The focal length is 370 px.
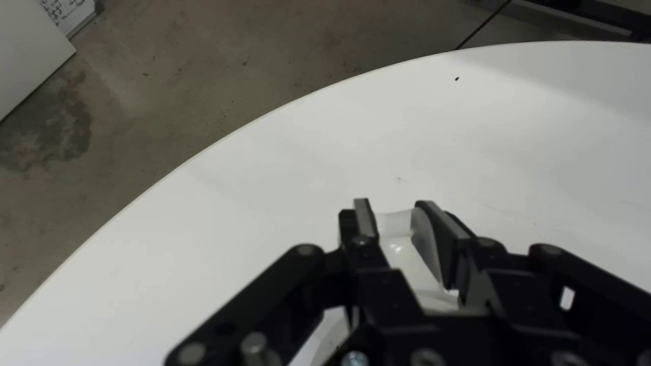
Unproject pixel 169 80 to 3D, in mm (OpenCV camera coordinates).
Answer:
(-502, -332, 1209)

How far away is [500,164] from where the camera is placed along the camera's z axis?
10.20 inches

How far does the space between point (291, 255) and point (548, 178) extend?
0.214 m

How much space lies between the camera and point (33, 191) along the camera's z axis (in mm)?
1070

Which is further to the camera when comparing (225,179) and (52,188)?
(52,188)

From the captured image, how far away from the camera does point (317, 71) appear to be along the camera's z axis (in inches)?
46.63

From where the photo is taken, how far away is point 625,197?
24.6 centimetres

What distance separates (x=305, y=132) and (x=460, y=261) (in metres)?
0.169

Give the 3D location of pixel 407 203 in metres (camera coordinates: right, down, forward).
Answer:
(0.056, 0.014, 0.251)

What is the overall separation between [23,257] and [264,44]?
927 millimetres

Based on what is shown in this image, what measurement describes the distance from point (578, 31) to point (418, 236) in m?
1.359

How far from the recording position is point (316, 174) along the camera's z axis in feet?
0.862

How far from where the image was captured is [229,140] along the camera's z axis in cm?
27.7

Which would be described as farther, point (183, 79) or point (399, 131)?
point (183, 79)

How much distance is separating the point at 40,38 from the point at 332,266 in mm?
1473

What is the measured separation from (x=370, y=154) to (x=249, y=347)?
198 mm

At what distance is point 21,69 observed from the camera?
1170mm

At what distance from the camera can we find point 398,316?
0.087m

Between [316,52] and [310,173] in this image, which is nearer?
[310,173]

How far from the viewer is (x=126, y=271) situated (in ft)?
0.793

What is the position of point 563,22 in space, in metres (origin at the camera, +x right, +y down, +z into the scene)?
(0.765, -0.517, 1.201)
